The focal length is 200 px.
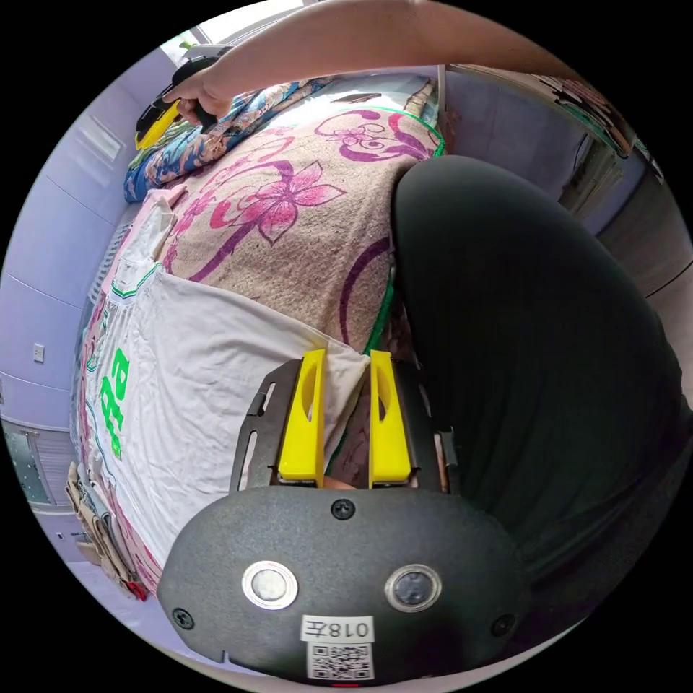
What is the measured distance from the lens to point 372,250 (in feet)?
0.630

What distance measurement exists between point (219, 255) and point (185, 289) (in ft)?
0.240

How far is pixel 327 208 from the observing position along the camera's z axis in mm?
193

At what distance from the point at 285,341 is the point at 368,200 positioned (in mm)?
180

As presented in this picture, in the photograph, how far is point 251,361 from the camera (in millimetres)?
182

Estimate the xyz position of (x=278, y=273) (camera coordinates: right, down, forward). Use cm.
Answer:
(-7.2, -8.2, 19.0)

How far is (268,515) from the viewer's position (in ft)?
0.139

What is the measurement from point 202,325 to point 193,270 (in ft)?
0.354

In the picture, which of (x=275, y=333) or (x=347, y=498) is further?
(x=275, y=333)

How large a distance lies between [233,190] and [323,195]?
0.209m

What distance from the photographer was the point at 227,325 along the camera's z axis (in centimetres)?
18.6

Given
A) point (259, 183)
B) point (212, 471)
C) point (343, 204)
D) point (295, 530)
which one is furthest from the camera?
point (259, 183)

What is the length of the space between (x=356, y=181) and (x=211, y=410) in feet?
1.008

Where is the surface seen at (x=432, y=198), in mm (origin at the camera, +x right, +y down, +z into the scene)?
(69, -129, 132)

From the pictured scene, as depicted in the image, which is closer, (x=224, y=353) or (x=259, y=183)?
(x=224, y=353)

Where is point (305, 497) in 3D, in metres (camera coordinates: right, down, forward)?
(-0.012, 0.040, 0.048)

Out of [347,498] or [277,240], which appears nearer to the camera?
[347,498]

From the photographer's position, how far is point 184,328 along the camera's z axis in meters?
0.197

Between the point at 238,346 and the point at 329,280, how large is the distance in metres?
0.111

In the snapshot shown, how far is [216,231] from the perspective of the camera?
0.228 m

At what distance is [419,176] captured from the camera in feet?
0.480

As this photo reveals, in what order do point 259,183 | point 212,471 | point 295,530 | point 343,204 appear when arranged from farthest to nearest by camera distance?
point 259,183
point 343,204
point 212,471
point 295,530

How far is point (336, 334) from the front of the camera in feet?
0.627
